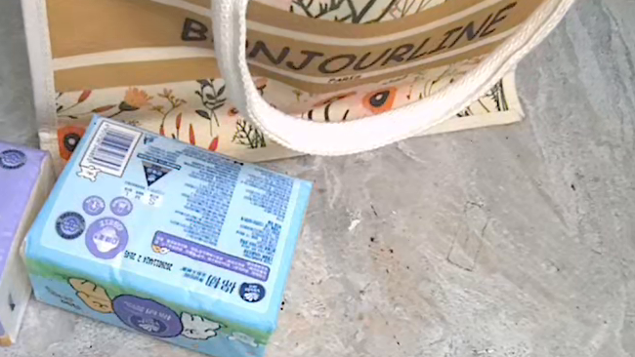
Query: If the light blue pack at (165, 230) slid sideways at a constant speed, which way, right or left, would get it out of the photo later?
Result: right
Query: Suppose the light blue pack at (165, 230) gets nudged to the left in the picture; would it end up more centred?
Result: no
